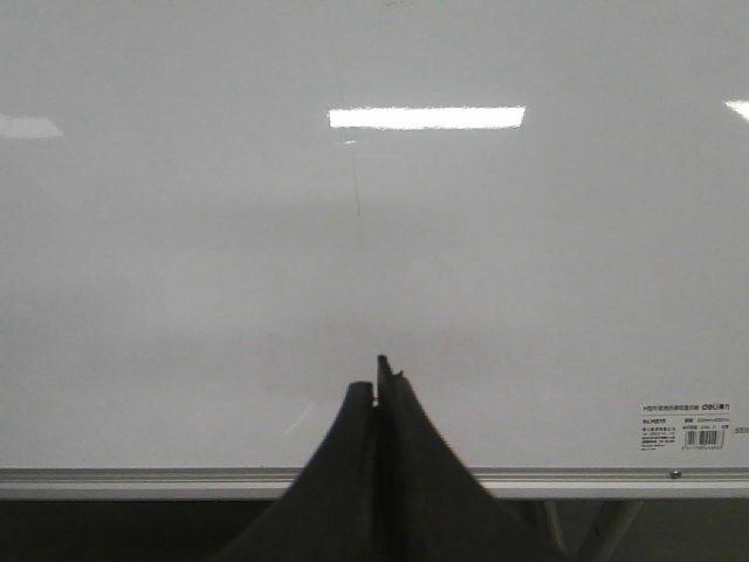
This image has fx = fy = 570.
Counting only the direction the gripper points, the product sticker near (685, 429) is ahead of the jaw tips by 7 in.
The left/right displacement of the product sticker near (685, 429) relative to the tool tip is 7 in to the right.
